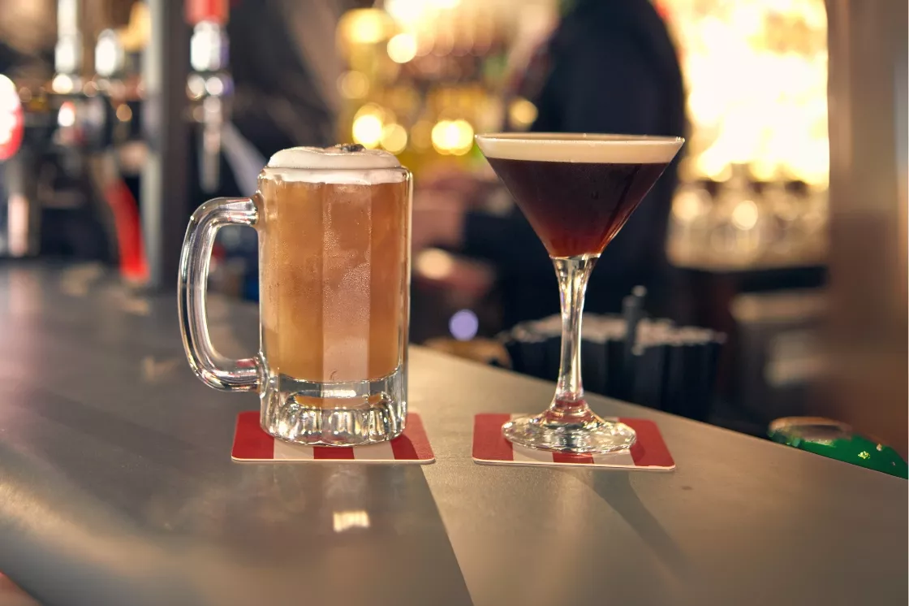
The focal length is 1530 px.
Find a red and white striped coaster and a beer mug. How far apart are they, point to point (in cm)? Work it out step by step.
Red and white striped coaster: pixel (356, 454), depth ≈ 73.4 cm
Beer mug: pixel (315, 296), depth ≈ 73.9 cm
Gap across the image ≈ 7.8 cm
Depth gap = 73.9 - 73.4 = 0.5 cm
Total distance = √(gap across the image² + depth gap²) = √(7.8² + 0.5²) = 7.8 cm
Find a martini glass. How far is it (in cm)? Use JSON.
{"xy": [575, 242], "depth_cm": 76.7}
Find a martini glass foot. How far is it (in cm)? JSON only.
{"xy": [569, 433], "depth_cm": 76.5}
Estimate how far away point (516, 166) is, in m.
0.745
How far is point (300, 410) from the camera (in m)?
0.750
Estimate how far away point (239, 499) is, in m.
0.675
